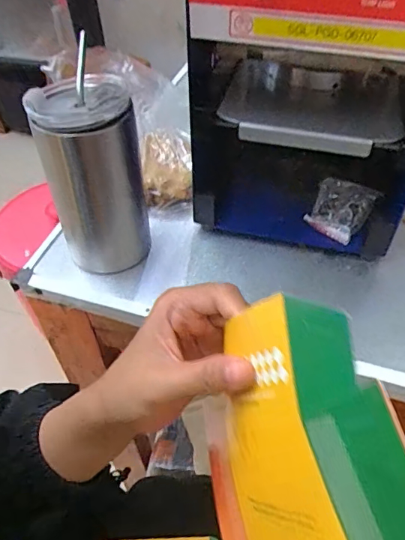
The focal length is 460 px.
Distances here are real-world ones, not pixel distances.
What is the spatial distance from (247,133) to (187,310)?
220 millimetres

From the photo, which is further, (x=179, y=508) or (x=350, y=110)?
(x=350, y=110)

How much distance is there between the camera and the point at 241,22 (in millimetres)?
341

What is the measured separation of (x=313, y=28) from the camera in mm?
325

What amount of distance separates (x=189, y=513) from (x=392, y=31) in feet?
1.323

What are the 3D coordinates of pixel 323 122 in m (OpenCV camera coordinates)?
(0.123, -0.150, 0.468)

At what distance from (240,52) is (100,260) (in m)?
0.235

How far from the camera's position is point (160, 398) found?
0.238m

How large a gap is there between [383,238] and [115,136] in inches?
10.75

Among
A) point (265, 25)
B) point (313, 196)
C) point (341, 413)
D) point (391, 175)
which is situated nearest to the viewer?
point (341, 413)

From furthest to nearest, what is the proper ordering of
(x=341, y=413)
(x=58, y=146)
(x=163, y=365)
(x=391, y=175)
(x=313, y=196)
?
(x=313, y=196), (x=391, y=175), (x=58, y=146), (x=163, y=365), (x=341, y=413)

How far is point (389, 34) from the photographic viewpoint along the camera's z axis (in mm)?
320

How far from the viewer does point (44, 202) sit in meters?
1.117

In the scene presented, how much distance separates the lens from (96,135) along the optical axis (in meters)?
0.362

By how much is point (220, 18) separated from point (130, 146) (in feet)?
0.391

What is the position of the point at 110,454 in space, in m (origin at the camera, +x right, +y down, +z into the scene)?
(-0.064, 0.128, 0.322)

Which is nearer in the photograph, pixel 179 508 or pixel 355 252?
pixel 179 508

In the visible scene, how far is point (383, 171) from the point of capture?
44.1 centimetres

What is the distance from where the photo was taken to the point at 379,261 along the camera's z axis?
47.2cm

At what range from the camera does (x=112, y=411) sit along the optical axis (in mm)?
266

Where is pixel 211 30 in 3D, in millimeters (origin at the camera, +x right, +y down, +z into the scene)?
(7, -185, 355)

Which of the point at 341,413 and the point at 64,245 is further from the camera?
the point at 64,245

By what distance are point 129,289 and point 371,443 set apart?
1.098 ft
